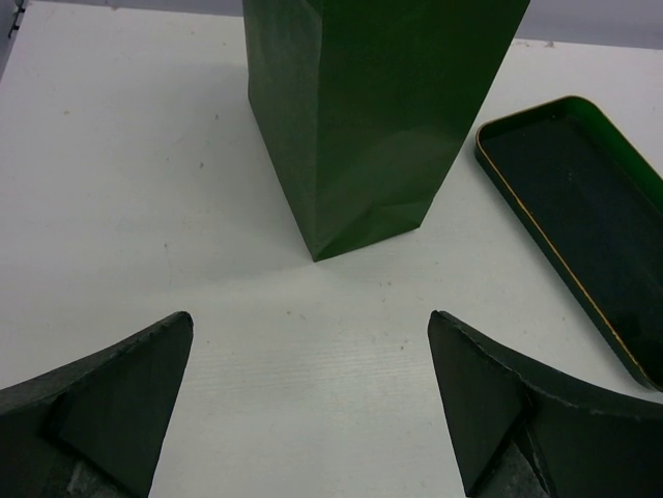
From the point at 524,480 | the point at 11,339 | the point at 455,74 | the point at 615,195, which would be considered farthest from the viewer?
the point at 615,195

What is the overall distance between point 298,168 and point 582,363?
1.002 ft

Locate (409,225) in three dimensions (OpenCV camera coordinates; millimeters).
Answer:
(67, -25, 377)

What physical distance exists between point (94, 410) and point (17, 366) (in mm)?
288

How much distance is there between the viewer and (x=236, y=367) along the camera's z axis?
0.319 meters

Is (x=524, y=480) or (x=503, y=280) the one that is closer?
(x=524, y=480)

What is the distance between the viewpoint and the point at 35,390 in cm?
7.9

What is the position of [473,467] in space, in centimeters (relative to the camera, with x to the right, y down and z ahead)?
(3.6, 5.7, 10.7)

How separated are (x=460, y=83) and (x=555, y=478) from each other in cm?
20.6

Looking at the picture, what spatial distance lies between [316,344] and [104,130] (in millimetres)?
296

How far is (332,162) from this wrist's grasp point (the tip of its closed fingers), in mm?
121

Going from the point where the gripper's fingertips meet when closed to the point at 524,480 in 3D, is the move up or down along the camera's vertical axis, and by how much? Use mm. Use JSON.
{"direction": "down", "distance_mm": 21}

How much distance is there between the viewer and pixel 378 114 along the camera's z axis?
0.720ft

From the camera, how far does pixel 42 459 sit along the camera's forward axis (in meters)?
0.070

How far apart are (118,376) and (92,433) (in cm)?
1.4

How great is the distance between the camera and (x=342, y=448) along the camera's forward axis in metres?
0.306

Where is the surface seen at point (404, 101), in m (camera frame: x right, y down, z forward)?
(0.036, -0.082, 0.218)

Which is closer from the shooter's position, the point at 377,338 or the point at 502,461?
the point at 502,461

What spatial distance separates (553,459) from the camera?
0.229ft

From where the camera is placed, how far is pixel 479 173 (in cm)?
43.6

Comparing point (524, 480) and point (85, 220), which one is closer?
point (524, 480)

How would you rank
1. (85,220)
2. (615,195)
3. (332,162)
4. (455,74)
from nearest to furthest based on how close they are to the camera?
(455,74), (332,162), (85,220), (615,195)

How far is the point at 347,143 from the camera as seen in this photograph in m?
0.231

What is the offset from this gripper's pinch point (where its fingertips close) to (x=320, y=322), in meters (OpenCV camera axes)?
(-0.007, 0.035, 0.196)

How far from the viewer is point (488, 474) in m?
0.097

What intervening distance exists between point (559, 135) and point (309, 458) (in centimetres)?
44.3

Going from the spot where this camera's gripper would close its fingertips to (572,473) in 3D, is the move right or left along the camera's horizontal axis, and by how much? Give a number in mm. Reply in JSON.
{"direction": "right", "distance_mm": 46}
